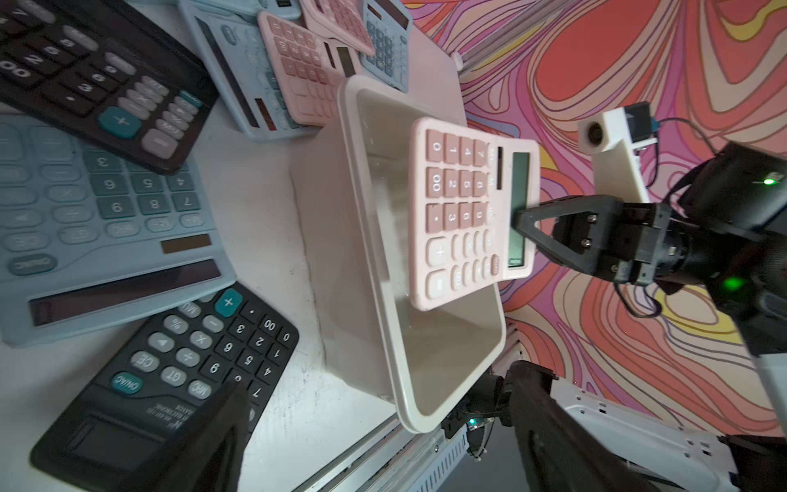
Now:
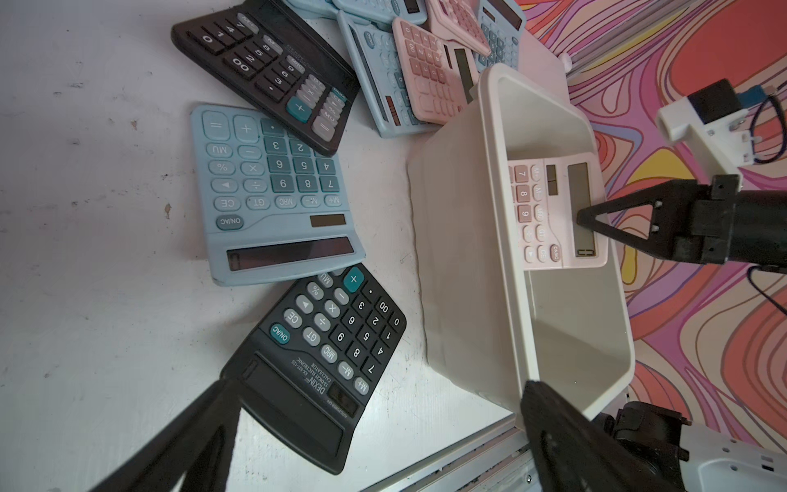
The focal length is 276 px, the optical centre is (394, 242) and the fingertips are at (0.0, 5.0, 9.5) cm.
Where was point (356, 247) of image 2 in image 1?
[224, 269]
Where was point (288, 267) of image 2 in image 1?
[130, 307]
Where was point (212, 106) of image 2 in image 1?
out of view
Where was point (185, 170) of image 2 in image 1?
out of view
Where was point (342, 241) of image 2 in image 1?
[206, 265]
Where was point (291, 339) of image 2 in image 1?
[144, 385]
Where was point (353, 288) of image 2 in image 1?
[229, 312]
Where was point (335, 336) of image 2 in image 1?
[207, 368]
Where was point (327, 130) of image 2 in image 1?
[165, 145]
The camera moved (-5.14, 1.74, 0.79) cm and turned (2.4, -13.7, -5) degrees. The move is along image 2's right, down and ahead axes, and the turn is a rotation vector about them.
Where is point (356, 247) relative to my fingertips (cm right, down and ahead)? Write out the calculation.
Match in image 1: (224, 269)
Lens distortion: small
Corrected for the turn = (224, 269) rotated by (-2.4, 13.7, 5) degrees = (302, 267)
Disparity in x = 302 - 356 = -54 px
Pixels from centre = 302 - 394 = -92 px
Depth = (focal length · move right - pixels from centre · move ahead) / disparity = (276 · (-5.14) - (-92) · 0.79) / (-54) = (-1418.64 - (-72.68)) / (-54) = -1345.96 / (-54) = 24.9 cm
Right of the camera = (x - centre x) · depth / focal length = (356 - 394) · 24.9 / 276 = -3.4 cm
Down from the camera = (y - centre y) · depth / focal length = (247 - 242) · 24.9 / 276 = 0.5 cm
Offset = (right, down, depth) - fingertips = (-3.4, 0.5, 24.9) - (0.0, 5.0, 9.5) = (-3.4, -4.5, 15.4) cm
Between the fingers? no
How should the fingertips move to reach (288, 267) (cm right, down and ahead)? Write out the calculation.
Match in image 1: (130, 307)
Lens distortion: small
Corrected for the turn = (130, 307) rotated by (-2.4, 13.7, 5) degrees = (229, 290)
Disparity in x = 229 - 288 = -59 px
Pixels from centre = 229 - 394 = -165 px
Depth = (focal length · move right - pixels from centre · move ahead) / disparity = (276 · (-5.14) - (-165) · 0.79) / (-59) = (-1418.64 - (-130.35)) / (-59) = -1288.29 / (-59) = 21.8 cm
Right of the camera = (x - centre x) · depth / focal length = (288 - 394) · 21.8 / 276 = -8.4 cm
Down from the camera = (y - centre y) · depth / focal length = (267 - 242) · 21.8 / 276 = 2.0 cm
Offset = (right, down, depth) - fingertips = (-8.4, 2.0, 21.8) - (0.0, 5.0, 9.5) = (-8.4, -3.0, 12.3) cm
Between the fingers? no
